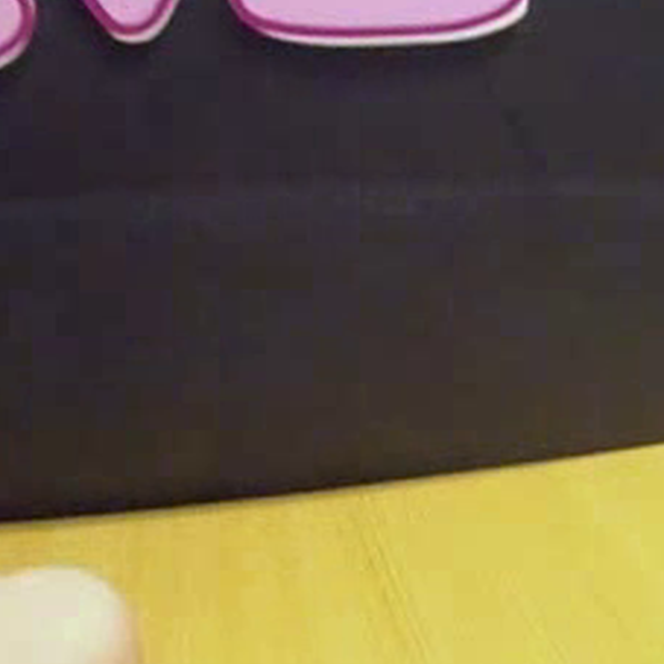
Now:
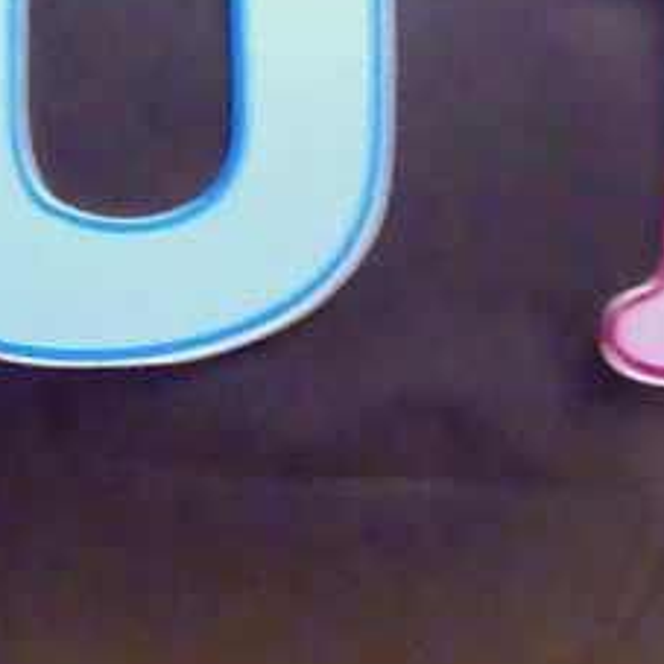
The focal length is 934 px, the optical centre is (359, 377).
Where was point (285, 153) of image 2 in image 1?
out of view
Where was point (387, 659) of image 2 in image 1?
out of view
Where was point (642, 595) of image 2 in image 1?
out of view
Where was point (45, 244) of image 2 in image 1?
out of view
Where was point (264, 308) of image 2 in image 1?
out of view
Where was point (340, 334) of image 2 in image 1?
out of view
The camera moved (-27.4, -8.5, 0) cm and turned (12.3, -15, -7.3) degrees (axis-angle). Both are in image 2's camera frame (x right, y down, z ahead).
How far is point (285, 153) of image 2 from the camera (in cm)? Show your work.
Same point in image 1: out of view, so can't triangulate
Depth by eye ≈ 43.0 cm
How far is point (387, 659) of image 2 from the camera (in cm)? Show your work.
Same point in image 1: out of view, so can't triangulate
Depth by eye ≈ 57.6 cm
